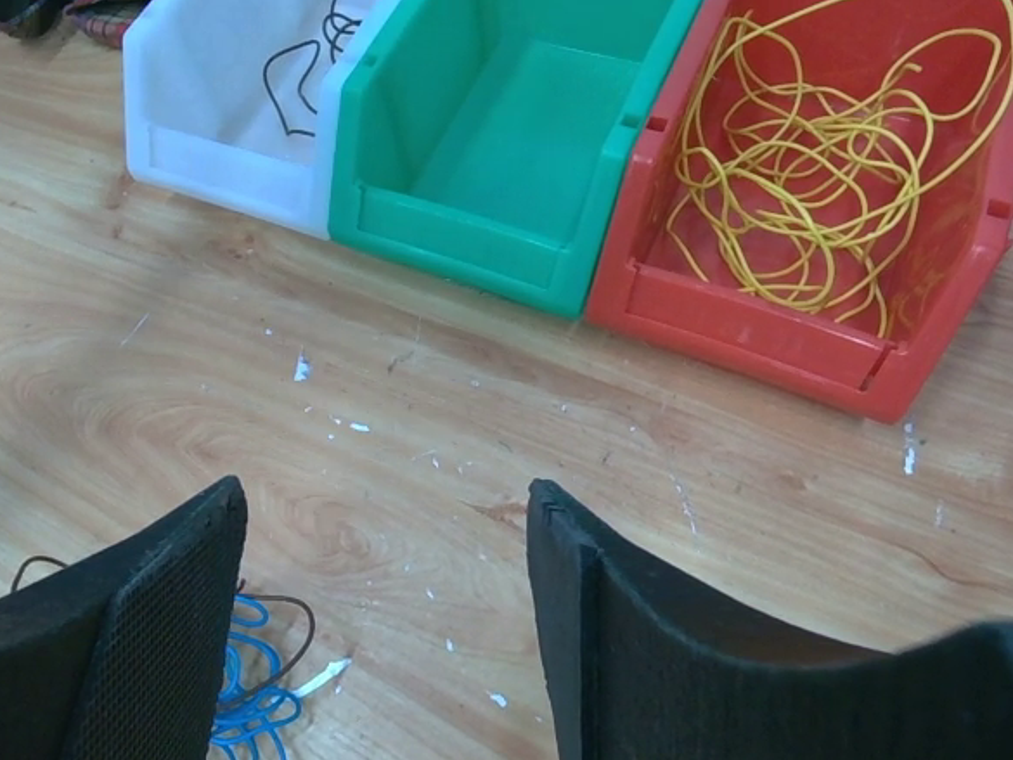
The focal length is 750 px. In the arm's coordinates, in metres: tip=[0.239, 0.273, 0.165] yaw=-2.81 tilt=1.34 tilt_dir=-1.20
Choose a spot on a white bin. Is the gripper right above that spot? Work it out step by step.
White bin: at (212, 148)
Going straight down, the gripper lands at: (468, 633)
Error right in the image ≈ -0.111 m
Error up in the image ≈ 0.216 m
Image right, in the arm's axes = (cos(yaw), sin(yaw)) = (cos(-2.81), sin(-2.81)) = (-0.946, -0.326)
Image up, in the arm's axes = (-sin(yaw), cos(yaw)) = (0.326, -0.946)
Move = error right · image right + error up · image up = -0.111 · (-0.946, -0.326) + 0.216 · (0.326, -0.946) = (0.175, -0.168) m
Goal = tip + move = (0.239, 0.273) + (0.175, -0.168) = (0.414, 0.105) m
Distance to move = √(0.175² + (-0.168)²) = 0.243 m
Lined up (within 0.02 m)? 0.243 ≥ 0.02, so no
